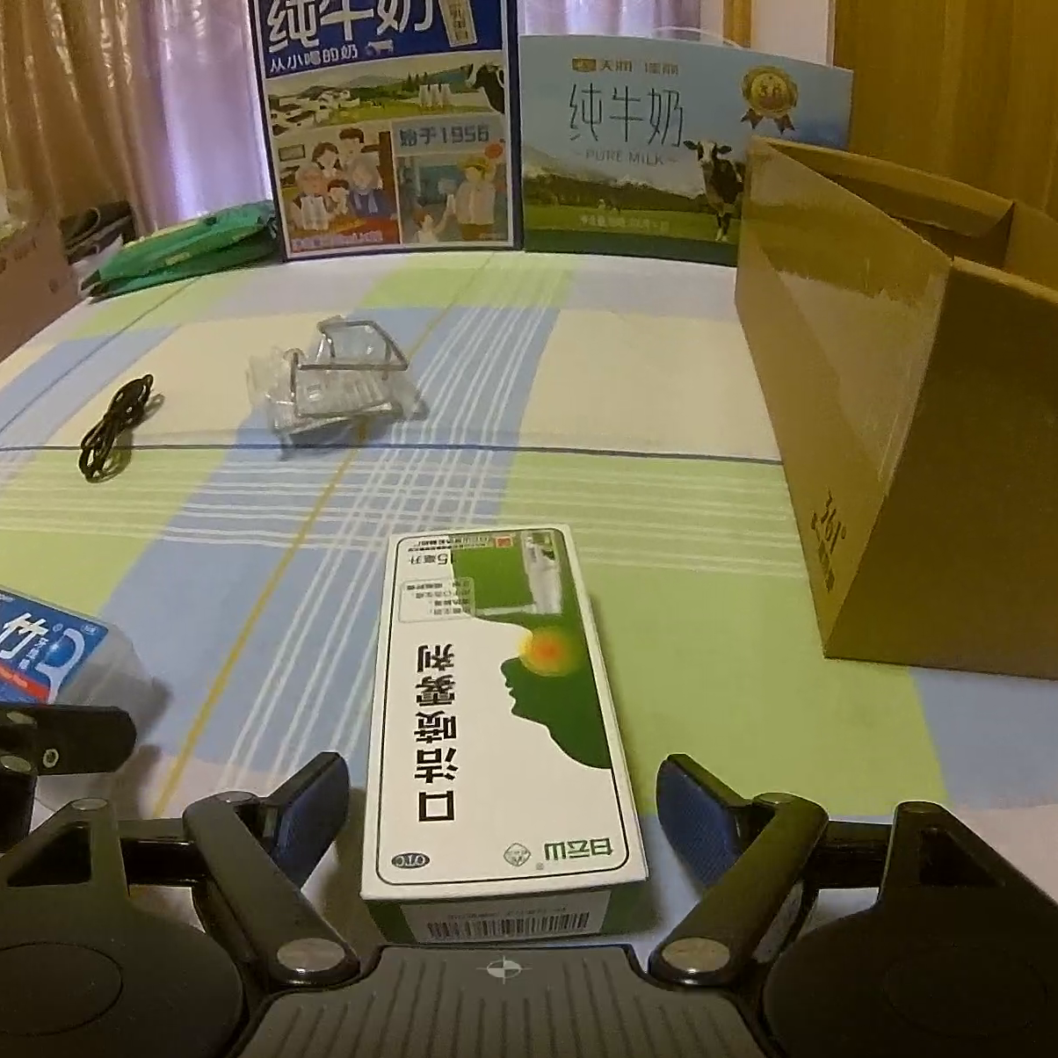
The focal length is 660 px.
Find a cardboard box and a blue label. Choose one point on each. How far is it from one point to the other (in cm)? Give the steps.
Cardboard box: at (502, 827), depth ≈ 11.1 cm
Blue label: at (9, 648), depth ≈ 15.6 cm
Offset in the image plane ≈ 14.9 cm
Depth offset = 15.6 − 11.1 = 4.5 cm
Straight-line distance = √(offset in the image plane² + depth offset²) = √(14.9² + 4.5²) = 15.6 cm
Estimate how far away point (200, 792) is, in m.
0.17
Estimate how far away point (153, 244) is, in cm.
50.3
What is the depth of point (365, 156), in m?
0.45
